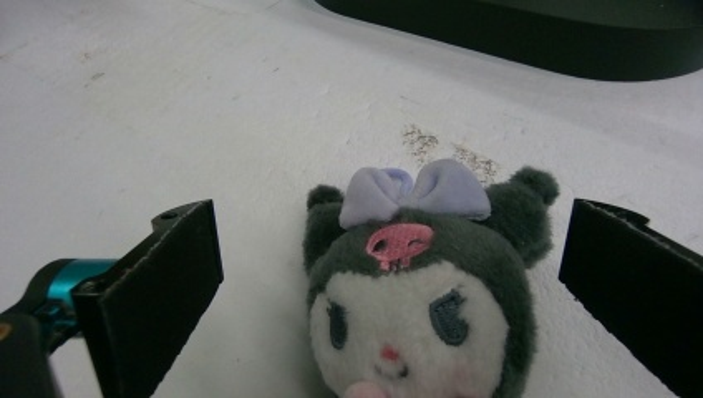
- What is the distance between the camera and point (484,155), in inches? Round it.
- Roughly 7 inches
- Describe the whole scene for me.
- A dark grey and white soft toy with a pink skull on its forehead sits between the two black jaws of a gripper. The surface around it is white with a few scuffs and brownish marks. Part of a dark, rounded object shows at the top right.
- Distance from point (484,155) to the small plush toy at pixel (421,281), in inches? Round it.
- Roughly 4 inches
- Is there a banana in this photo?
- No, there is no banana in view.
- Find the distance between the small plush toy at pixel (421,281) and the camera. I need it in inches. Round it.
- Roughly 3 inches
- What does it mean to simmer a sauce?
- Cook it gently just below boiling
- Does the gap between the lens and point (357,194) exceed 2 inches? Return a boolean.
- True
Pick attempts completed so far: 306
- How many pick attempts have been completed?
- 306 pick attempts
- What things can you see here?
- I can see a plush toy with a lilac bow, two black gripper jaws, and part of a dark object with a rounded edge, all over a white surface.
